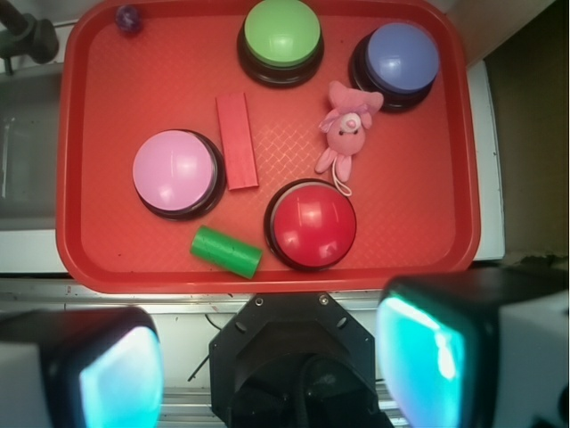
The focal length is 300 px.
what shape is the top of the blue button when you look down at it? round
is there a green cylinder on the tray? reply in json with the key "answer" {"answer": "yes"}
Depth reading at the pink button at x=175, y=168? roughly 26.3 cm
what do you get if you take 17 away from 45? 45 minus 17 is 28.
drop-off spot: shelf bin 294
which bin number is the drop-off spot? bin 294
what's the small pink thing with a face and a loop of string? a small plush toy
